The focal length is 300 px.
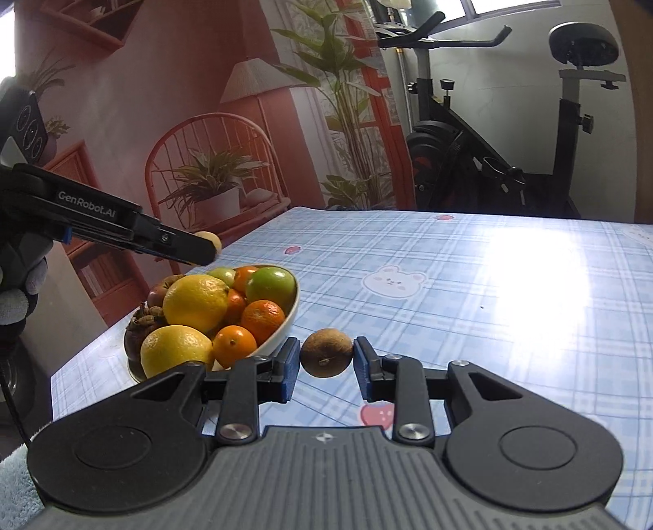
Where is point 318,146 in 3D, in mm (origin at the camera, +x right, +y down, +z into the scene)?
(-15, -394, 937)

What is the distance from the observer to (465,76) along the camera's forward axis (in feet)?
3.304

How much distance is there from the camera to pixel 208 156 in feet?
2.631

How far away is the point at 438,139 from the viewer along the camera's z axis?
3.283 feet

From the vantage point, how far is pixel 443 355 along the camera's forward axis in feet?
0.639

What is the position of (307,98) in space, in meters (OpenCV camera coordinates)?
(-0.050, -0.541, 0.866)

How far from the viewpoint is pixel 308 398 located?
0.196 meters

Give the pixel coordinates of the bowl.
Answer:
[282,330]

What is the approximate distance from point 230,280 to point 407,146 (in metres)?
1.080

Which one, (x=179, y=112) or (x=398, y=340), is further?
(x=179, y=112)

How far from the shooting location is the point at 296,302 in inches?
10.10

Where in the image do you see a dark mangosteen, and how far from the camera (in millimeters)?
[141,328], 236 millimeters

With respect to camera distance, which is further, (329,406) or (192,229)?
(192,229)

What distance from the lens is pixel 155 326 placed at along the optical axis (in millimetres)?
243

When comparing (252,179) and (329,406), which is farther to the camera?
(252,179)

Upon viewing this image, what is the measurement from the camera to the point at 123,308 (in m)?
0.801

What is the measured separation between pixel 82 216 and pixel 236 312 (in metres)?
0.193

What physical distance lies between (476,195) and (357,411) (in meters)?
1.032

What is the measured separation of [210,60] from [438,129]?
810 mm
